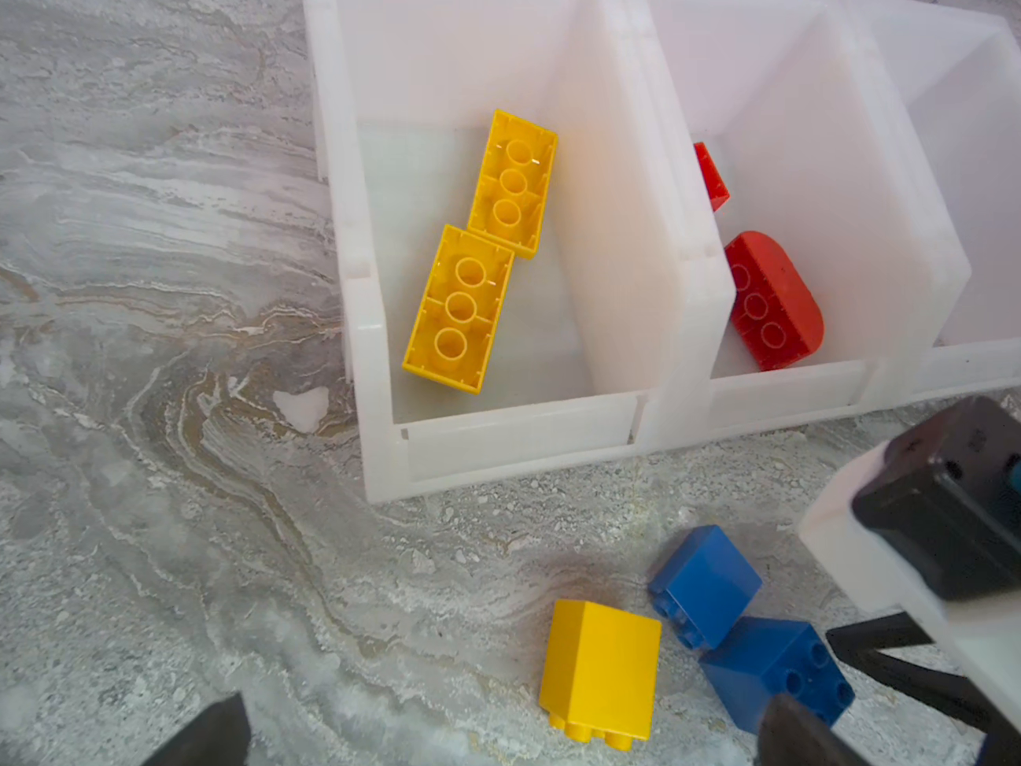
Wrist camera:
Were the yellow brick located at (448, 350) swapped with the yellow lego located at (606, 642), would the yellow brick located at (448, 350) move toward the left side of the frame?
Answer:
no
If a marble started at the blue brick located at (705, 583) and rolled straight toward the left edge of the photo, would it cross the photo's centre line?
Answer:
yes
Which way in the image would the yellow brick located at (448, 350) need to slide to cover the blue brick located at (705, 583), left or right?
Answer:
right
